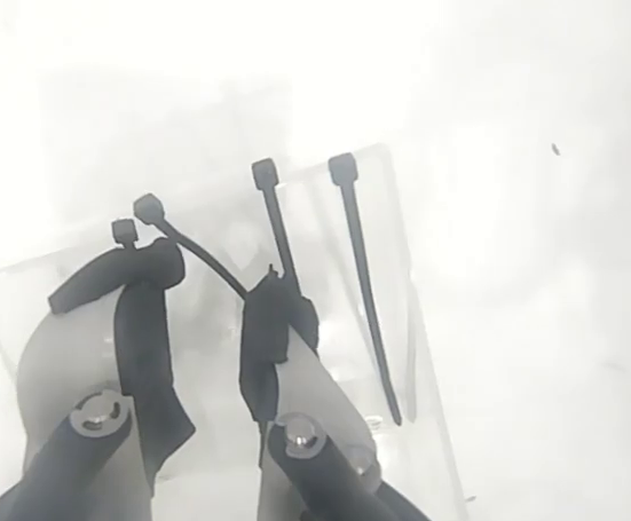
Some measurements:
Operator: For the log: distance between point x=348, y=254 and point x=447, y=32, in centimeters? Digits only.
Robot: 6.1
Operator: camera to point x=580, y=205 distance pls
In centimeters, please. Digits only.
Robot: 16.0
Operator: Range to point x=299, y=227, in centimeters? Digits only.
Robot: 15.1
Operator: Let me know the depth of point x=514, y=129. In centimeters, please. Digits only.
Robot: 15.3
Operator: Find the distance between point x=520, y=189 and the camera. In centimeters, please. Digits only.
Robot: 15.7
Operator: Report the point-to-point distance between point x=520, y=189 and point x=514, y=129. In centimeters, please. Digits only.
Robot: 1.6
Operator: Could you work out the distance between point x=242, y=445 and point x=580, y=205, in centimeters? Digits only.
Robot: 12.1
